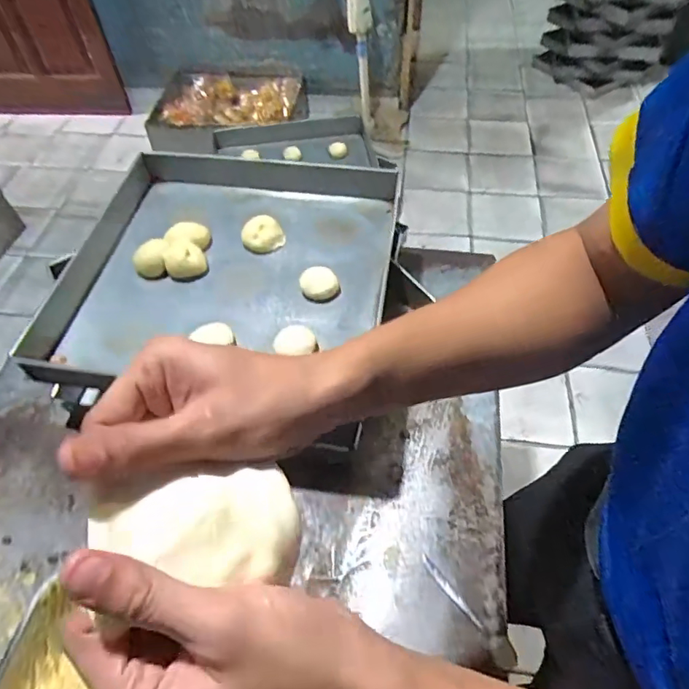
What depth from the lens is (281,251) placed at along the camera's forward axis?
32.49 inches

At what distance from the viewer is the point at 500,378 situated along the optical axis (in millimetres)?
361

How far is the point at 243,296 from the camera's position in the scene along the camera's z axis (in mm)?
782

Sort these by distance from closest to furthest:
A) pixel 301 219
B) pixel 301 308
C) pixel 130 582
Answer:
pixel 130 582
pixel 301 308
pixel 301 219

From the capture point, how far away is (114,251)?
798 millimetres

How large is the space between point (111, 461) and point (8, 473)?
0.700 m

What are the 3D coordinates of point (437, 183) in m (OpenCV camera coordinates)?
(0.451, -0.780, 2.462)

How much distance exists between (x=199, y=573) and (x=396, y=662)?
3.83 inches

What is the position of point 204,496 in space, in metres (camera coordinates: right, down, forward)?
(-0.066, 0.071, 0.240)

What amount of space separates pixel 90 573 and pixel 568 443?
137.9 centimetres

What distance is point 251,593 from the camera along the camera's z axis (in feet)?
0.716

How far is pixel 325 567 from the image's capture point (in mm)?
656

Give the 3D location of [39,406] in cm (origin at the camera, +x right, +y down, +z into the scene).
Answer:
(-48.8, 9.9, 81.5)

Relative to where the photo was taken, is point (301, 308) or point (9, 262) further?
point (9, 262)

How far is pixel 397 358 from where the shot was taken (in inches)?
11.94

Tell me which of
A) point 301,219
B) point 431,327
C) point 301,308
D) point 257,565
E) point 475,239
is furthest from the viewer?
point 475,239

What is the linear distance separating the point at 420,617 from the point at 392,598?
0.038 meters

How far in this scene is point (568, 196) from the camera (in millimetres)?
2411

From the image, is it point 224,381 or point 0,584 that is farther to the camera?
point 0,584

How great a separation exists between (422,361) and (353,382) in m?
0.055

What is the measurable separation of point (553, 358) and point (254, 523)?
0.238 m

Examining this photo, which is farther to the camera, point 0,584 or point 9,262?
point 9,262

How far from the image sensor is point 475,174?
2.505m
